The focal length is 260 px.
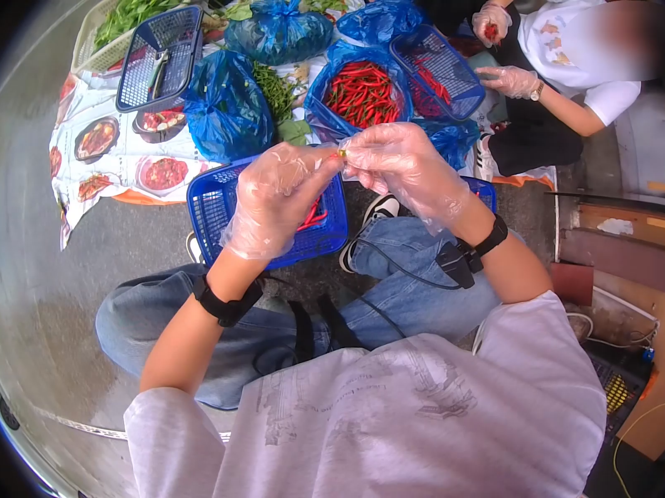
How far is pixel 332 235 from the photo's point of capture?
607mm

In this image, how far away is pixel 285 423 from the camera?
207mm

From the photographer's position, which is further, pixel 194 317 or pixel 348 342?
pixel 348 342

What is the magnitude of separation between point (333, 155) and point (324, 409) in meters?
0.290

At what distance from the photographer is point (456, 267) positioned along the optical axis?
0.270 meters

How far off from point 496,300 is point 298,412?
0.351 m

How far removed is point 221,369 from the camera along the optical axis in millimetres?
336

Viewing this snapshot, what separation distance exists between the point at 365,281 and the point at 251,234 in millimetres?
612

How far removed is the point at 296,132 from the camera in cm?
69.3

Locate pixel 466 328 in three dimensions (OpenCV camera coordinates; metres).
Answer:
(0.233, 0.140, 0.389)

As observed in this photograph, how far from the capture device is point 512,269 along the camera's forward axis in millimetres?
290

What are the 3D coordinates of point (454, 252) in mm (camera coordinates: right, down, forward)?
(141, 4, 272)

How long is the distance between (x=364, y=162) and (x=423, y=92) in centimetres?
71.7

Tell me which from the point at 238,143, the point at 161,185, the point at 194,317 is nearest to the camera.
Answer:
the point at 194,317

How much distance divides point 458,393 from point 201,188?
591 mm

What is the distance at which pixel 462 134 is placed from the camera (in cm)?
68.6

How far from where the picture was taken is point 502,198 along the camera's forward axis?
928 millimetres

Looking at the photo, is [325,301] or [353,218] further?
[353,218]

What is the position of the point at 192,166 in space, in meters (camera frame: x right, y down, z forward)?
(-0.412, -0.239, 0.642)

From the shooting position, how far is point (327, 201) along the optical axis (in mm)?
665

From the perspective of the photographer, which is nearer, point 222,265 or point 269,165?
point 269,165

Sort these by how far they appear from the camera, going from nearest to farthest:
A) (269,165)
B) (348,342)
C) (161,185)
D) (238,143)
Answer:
(269,165) → (348,342) → (238,143) → (161,185)

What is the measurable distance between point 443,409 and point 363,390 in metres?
0.090
